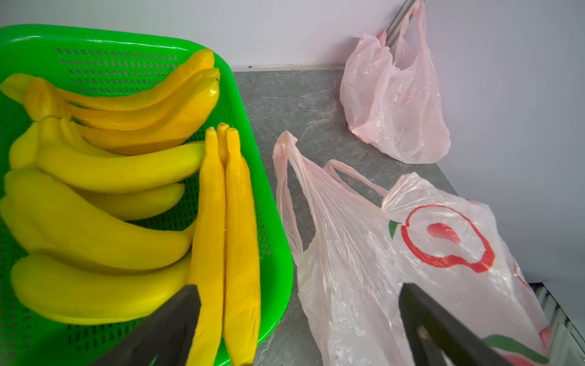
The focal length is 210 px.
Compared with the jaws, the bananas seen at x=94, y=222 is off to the left.
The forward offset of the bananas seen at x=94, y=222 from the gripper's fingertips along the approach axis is 3.1 inches.
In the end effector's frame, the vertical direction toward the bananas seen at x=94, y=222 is down.
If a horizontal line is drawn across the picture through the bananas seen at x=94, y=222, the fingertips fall below it.
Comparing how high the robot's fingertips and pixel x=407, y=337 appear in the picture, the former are higher.
